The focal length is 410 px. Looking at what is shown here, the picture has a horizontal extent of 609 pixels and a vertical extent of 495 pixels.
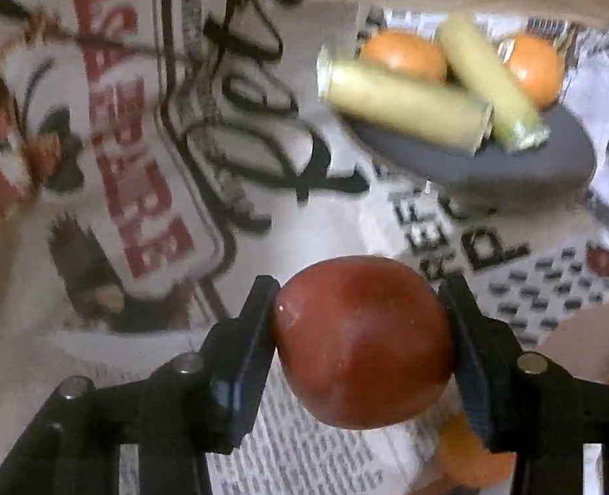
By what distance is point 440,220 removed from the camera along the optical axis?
22.3cm

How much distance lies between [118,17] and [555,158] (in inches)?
11.74

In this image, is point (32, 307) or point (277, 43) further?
point (277, 43)

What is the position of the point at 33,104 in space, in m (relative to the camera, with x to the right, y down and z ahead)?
(-0.175, -0.080, 0.203)

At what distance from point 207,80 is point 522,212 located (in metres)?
0.228

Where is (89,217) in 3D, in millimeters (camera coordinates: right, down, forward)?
(-126, -13, 213)

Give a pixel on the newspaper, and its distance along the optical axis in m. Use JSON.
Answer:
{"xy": [296, 470], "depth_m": 0.144}

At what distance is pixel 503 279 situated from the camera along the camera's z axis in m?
0.201

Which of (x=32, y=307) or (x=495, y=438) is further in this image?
(x=32, y=307)

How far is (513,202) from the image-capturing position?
0.679ft

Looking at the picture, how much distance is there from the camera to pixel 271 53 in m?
0.284

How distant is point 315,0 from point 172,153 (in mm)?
149

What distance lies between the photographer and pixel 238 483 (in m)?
0.138

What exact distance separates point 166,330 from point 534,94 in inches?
11.20

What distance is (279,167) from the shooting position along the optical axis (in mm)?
239

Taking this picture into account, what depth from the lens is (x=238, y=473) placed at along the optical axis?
0.463 feet

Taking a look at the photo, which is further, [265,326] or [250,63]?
[250,63]

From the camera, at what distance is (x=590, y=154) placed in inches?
8.87
